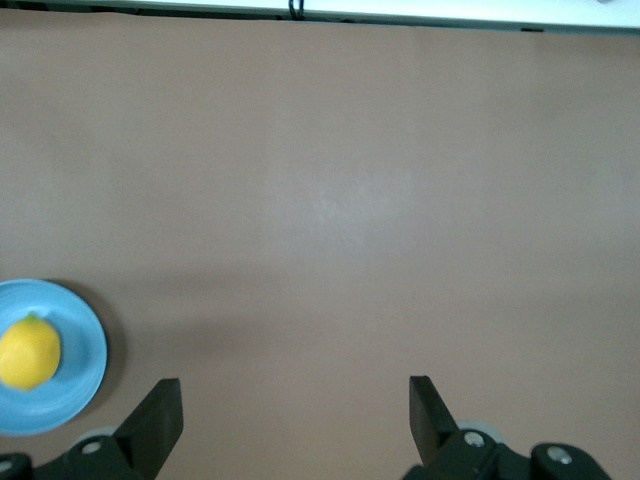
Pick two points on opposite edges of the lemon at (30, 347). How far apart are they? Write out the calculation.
True size ≈ 9.1 cm
Endpoints: (30, 314), (30, 389)
Size in pixels = 389 - 314 = 75 px
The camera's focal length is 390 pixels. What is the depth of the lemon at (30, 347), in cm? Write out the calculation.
Depth = focal length * true size / size in pixels = 390 * 9.1 / 75 = 47.3 cm
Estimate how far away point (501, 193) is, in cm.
59.0
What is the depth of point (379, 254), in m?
0.572
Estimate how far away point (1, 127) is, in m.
0.518
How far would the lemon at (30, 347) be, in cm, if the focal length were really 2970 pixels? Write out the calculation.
Depth = focal length * true size / size in pixels = 2970 * 9.1 / 75 = 360.4 cm
